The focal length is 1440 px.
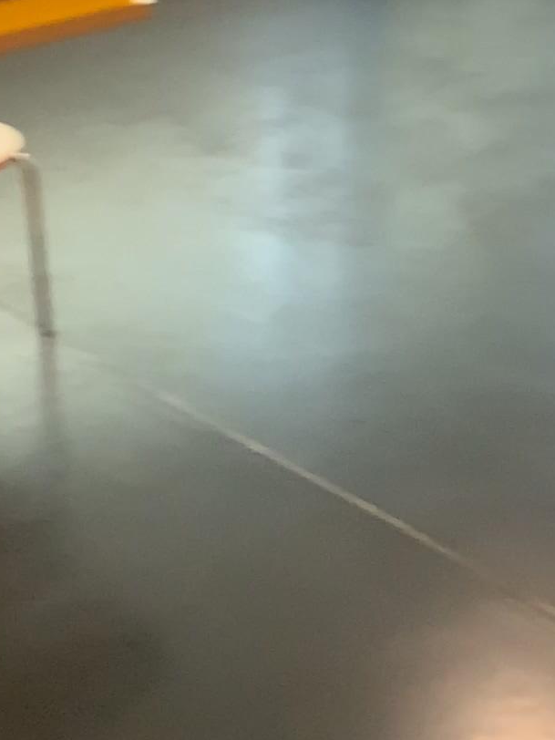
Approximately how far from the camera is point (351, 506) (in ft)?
8.75

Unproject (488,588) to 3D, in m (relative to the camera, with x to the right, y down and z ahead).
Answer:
(0.36, 0.37, 2.47)

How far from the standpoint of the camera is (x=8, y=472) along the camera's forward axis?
278cm

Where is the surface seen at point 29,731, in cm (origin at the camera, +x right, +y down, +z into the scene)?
(-36, 52, 219)

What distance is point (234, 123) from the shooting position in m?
4.37

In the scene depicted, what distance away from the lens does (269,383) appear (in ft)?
10.0

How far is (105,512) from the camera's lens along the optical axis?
2.66m

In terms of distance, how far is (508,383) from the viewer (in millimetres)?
3054

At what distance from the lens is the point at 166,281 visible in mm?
3458

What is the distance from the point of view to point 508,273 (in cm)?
350

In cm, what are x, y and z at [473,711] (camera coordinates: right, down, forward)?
(30, 51, 222)

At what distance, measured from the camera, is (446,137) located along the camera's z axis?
4303 mm
